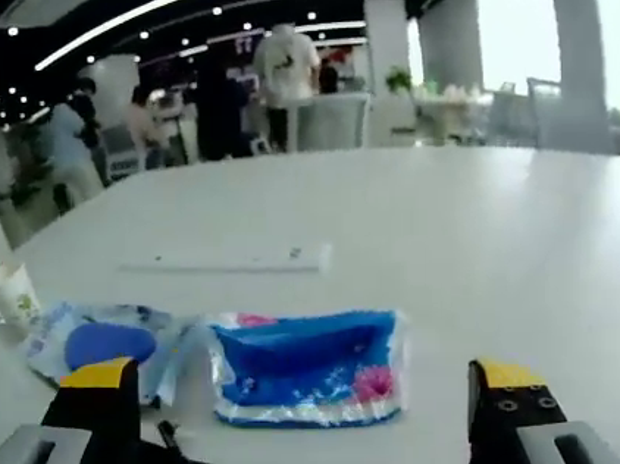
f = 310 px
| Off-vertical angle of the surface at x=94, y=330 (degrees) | 84° |
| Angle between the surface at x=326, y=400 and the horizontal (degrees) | 16° |
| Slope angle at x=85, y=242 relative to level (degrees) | 0° |
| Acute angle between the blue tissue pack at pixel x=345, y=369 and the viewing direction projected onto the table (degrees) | 86° |
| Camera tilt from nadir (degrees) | 64° |
